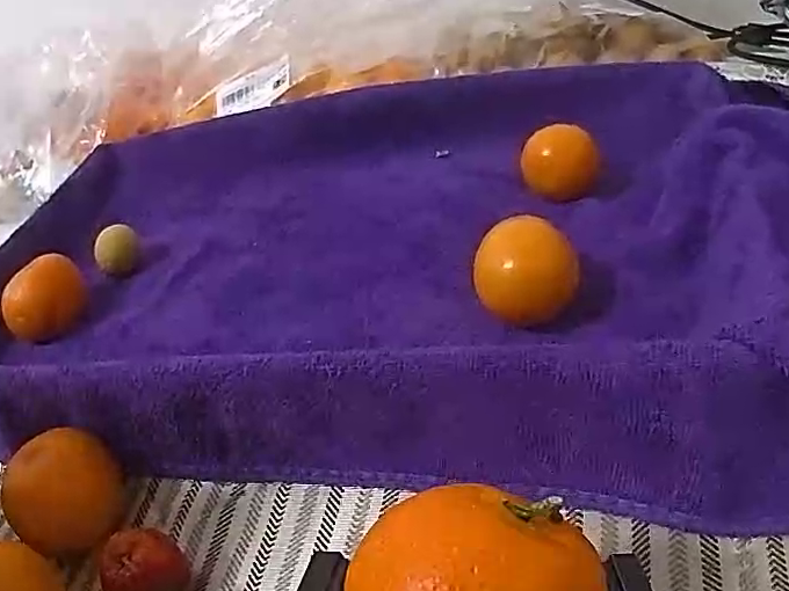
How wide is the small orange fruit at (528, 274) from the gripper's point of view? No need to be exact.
3 centimetres wide.
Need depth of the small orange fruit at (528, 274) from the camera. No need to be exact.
Roughly 20 centimetres.
